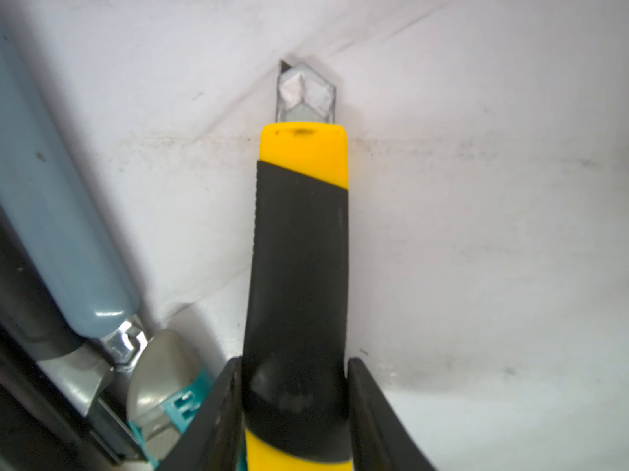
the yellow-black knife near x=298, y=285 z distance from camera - 8.3 cm
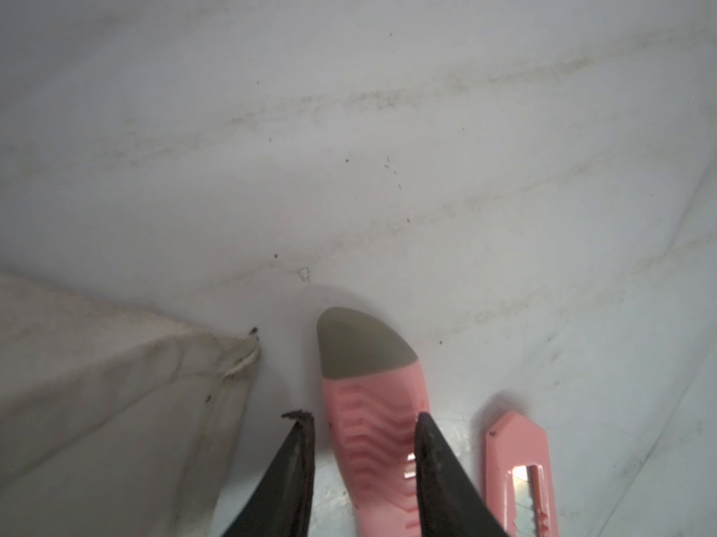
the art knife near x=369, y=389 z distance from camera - 9.3 cm
